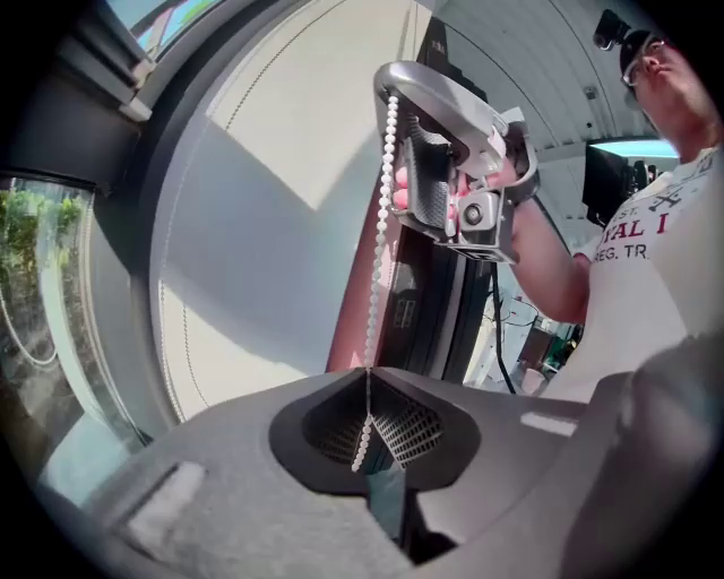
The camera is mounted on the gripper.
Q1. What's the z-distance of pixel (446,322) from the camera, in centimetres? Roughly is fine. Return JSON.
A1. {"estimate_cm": 47}

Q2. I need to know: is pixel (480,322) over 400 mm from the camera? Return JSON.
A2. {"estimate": true}

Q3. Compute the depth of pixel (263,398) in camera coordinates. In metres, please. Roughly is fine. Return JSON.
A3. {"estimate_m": 0.06}

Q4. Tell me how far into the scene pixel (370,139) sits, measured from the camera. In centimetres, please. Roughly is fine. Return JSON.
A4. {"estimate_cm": 17}

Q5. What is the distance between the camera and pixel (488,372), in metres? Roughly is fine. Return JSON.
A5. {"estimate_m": 1.48}

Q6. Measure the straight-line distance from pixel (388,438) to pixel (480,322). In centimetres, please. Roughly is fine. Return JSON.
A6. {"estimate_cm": 59}

